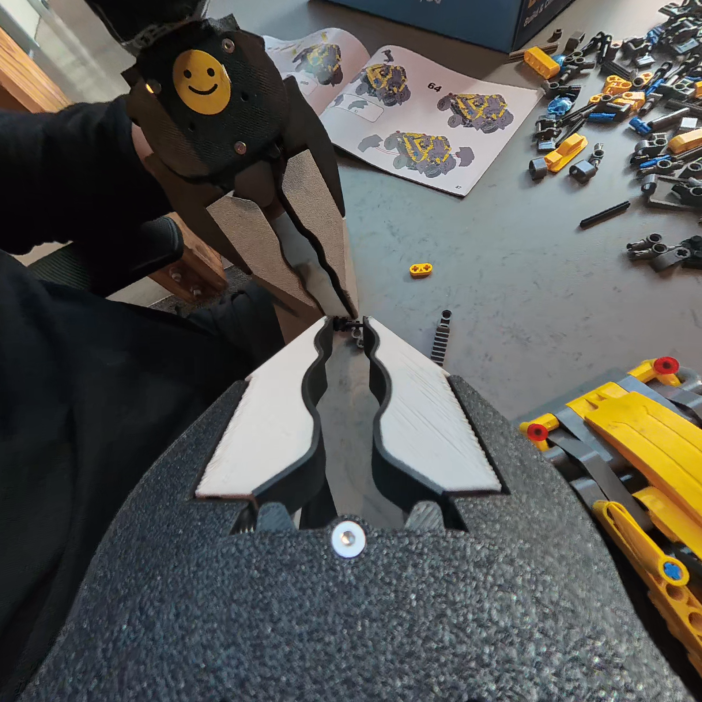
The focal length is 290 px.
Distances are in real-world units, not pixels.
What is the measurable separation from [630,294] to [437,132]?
19.9cm

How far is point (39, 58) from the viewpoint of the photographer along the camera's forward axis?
2.678m

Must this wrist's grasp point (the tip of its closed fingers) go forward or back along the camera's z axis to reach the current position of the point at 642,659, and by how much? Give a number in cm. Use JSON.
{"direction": "back", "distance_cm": 11.1}

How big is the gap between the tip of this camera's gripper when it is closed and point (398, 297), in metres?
0.070

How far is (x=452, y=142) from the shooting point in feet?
0.818

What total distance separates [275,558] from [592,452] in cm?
13.3

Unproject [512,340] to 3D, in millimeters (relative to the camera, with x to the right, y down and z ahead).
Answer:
(99, -7, 181)

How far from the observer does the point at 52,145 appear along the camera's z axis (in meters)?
0.209

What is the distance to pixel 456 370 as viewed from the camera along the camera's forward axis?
182 mm

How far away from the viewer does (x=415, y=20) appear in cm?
31.3

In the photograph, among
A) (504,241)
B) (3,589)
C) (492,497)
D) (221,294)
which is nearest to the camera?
(492,497)

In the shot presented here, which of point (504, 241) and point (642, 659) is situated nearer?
point (642, 659)

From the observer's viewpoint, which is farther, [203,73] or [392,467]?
[203,73]

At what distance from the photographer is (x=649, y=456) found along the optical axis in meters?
0.109

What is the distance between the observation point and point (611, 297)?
0.177 meters

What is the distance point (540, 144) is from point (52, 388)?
36.2 cm

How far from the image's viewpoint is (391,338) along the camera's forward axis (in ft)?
0.384

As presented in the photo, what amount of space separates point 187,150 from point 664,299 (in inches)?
10.77

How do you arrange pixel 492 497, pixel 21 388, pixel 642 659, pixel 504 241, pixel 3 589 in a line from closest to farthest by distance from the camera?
pixel 642 659
pixel 492 497
pixel 3 589
pixel 21 388
pixel 504 241

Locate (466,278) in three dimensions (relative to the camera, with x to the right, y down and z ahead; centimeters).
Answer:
(8.0, -5.0, 20.3)

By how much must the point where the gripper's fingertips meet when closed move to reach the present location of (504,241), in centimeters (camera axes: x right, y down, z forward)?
(10.8, -6.2, 5.4)

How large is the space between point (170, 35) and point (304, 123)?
0.212 feet

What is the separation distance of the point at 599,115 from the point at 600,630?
31.6 centimetres

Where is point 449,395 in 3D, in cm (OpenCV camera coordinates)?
(3.0, 1.3, 8.9)

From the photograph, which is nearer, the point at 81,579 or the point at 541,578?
the point at 541,578

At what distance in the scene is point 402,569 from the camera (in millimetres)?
48

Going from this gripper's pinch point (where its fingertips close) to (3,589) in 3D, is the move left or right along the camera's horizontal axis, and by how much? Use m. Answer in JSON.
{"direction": "left", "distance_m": 0.140}
